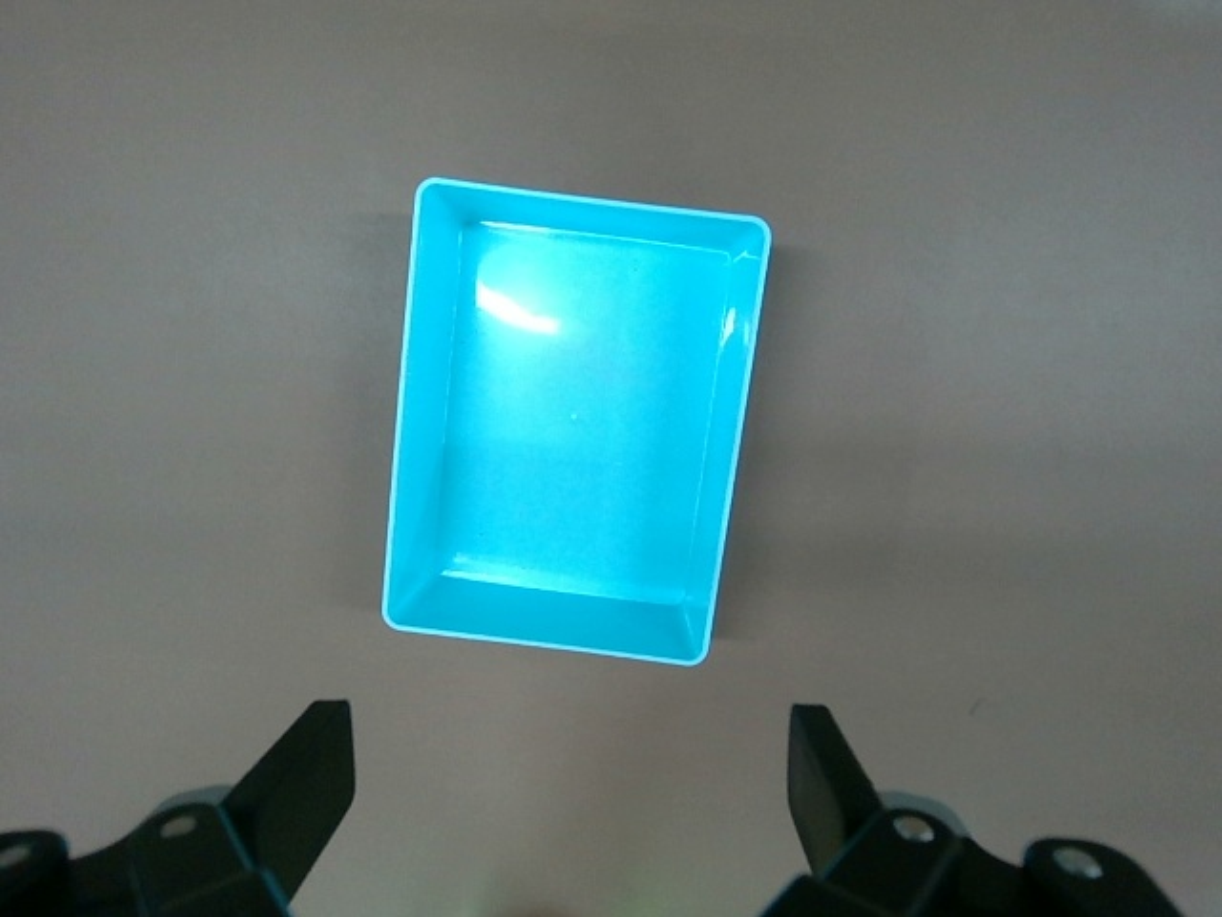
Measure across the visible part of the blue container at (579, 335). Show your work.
Actual size ≈ 24.3 cm
Edge pixels: (399, 402), (737, 443)
Size in the image = √((737 - 399)² + (443 - 402)²) = 340 px
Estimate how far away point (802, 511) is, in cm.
62.7
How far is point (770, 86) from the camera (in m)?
0.572
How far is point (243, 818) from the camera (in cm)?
11.4
